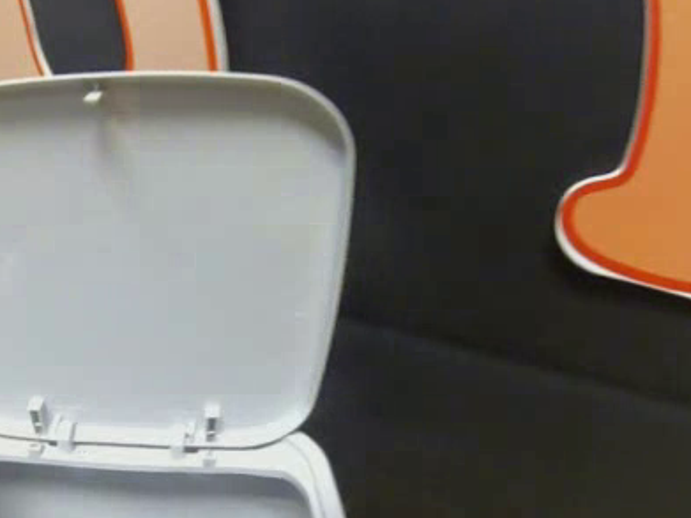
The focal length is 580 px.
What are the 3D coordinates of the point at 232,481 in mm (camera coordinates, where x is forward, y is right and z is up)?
(269, -53, -130)

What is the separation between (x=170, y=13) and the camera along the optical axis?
0.28 metres

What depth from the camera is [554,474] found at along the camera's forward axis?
0.36 metres

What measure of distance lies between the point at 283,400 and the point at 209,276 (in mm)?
87

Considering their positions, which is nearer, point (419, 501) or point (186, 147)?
point (186, 147)

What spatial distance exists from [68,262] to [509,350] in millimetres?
253

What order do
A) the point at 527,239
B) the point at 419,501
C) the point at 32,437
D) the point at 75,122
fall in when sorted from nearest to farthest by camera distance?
the point at 75,122, the point at 32,437, the point at 527,239, the point at 419,501

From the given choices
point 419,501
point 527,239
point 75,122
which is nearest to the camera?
point 75,122

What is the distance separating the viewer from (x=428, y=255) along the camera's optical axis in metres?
0.32

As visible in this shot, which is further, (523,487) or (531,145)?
(523,487)

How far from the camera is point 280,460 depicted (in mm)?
269

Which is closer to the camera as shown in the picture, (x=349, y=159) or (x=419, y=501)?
(x=349, y=159)

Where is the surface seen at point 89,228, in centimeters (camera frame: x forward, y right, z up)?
(20.5, -9.8, 1.5)

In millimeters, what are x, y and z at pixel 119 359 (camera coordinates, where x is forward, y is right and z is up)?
(239, -102, -52)

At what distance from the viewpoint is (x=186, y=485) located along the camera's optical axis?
26.9 cm

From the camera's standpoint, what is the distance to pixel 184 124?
0.642 ft

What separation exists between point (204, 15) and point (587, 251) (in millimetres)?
244

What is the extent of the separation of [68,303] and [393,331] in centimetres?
20.1

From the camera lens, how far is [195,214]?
0.22 m

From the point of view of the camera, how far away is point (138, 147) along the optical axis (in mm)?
195

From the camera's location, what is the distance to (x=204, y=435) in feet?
0.89

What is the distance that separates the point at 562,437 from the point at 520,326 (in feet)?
0.33

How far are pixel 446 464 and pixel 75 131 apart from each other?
34.5 centimetres
